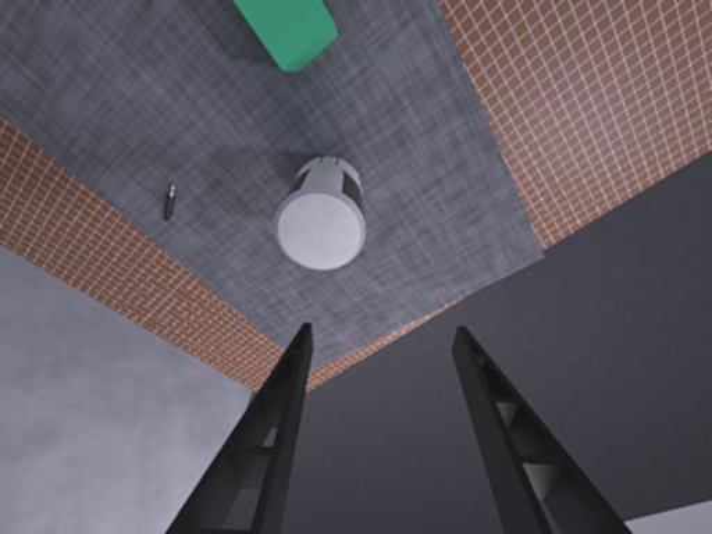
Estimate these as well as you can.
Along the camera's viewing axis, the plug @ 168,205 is 333 millimetres out.
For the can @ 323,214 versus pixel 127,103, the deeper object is pixel 127,103.
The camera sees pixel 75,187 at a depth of 332 millimetres.
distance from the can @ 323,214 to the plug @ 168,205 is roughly 211 millimetres
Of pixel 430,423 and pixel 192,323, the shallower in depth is pixel 192,323.
